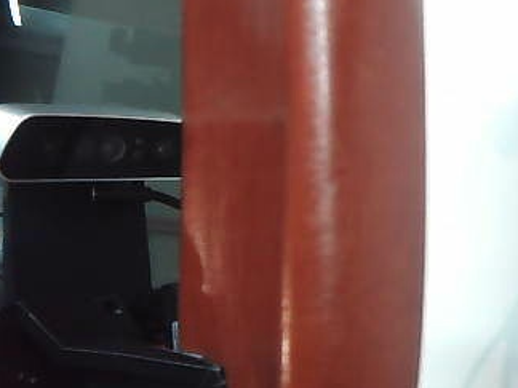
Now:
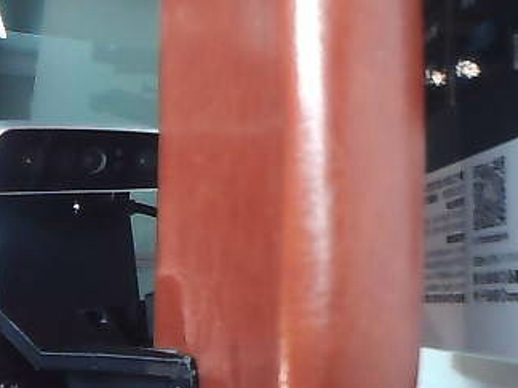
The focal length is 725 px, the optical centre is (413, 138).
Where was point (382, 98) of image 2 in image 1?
moved
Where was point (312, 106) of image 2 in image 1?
moved
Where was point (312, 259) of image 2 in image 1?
moved
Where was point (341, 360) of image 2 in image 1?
moved
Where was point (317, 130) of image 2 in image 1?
moved
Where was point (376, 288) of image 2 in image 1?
moved
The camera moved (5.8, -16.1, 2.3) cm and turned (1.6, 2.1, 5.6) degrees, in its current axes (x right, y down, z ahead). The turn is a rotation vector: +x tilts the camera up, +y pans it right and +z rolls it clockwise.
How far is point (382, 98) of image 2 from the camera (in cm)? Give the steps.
Same point in image 1: it moved, so can't triangulate
Depth ≈ 8.7 cm
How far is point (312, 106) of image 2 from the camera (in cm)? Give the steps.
Same point in image 1: it moved, so can't triangulate
Depth ≈ 8.5 cm
